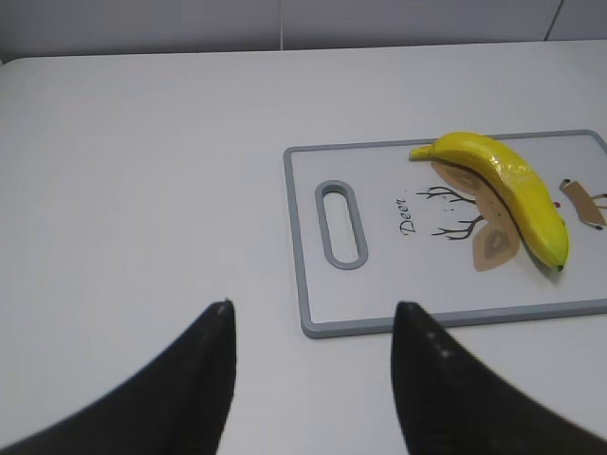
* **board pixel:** (313, 285)
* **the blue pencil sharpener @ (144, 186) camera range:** blue pencil sharpener not found
